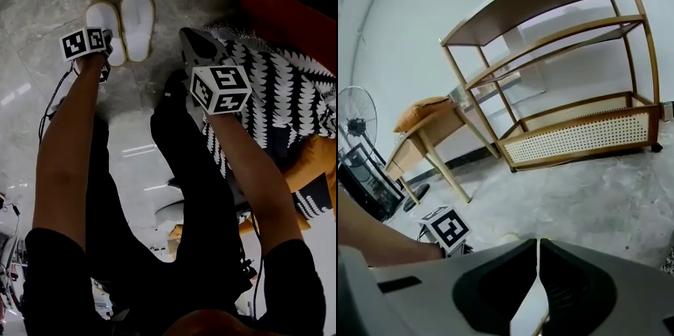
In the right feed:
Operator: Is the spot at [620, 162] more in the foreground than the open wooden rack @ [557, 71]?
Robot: yes
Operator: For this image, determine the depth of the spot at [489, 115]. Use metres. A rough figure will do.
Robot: The spot at [489, 115] sits about 0.89 m away.
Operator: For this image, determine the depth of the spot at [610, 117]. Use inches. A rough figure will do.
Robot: Looks like 13 in.
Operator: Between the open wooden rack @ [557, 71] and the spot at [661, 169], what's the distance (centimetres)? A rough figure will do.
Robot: Looks like 64 cm.
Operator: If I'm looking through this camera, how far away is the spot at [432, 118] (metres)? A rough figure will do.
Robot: It's roughly 0.59 m from the lens.
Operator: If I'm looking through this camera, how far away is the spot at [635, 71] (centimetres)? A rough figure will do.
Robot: The spot at [635, 71] sits about 36 cm away.
